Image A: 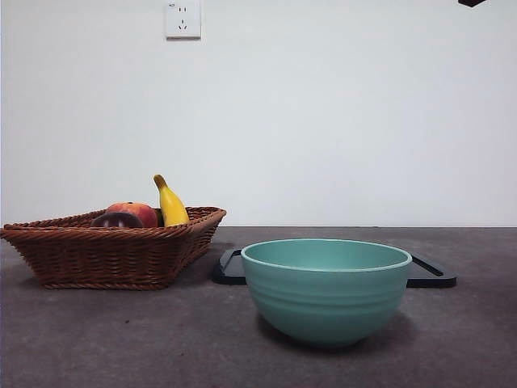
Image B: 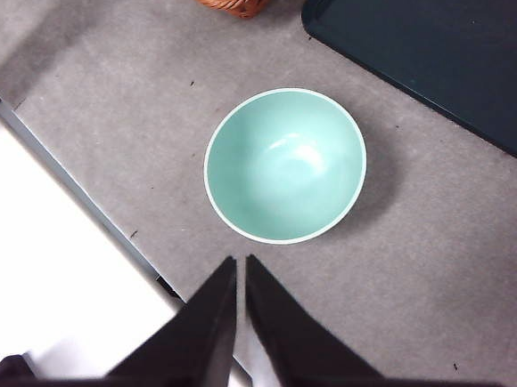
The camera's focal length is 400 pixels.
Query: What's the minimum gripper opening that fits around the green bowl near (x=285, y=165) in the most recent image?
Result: approx. 11.6 centimetres
